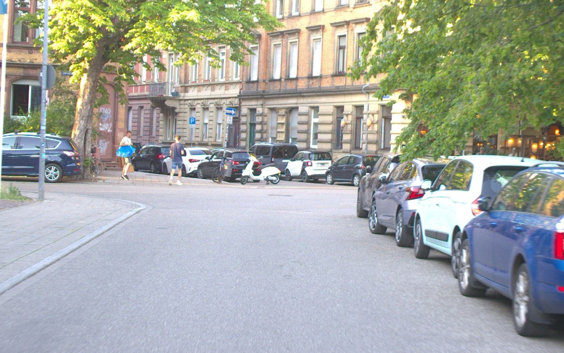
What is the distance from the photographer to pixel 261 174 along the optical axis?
4837 centimetres

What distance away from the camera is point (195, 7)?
39663 mm

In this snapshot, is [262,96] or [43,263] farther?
[262,96]

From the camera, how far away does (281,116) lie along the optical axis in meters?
68.1

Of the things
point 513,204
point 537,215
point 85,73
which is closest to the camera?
point 537,215

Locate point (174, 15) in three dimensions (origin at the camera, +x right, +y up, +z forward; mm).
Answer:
(-3681, 5477, 39708)

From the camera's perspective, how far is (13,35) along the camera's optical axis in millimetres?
51328

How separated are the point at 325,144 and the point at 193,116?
19021 millimetres

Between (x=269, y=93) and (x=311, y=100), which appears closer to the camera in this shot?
(x=311, y=100)

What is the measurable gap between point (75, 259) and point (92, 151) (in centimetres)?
2678

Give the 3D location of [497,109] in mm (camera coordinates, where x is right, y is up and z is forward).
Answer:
(3280, 1013, 17754)

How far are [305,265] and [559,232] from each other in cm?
625

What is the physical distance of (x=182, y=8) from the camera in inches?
1724

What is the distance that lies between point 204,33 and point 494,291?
1157 inches

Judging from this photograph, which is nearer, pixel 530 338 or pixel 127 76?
pixel 530 338

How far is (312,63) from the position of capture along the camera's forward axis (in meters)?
64.2

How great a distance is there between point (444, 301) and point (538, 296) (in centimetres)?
296

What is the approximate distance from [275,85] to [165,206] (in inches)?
1599

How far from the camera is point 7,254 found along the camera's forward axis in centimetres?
1545

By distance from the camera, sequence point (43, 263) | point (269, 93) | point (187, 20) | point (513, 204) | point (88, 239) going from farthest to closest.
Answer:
point (269, 93) → point (187, 20) → point (88, 239) → point (43, 263) → point (513, 204)

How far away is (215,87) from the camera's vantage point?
76397mm

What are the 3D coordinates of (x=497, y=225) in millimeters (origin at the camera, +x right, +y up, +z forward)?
(2137, -479, 11578)

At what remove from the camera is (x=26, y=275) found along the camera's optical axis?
525 inches
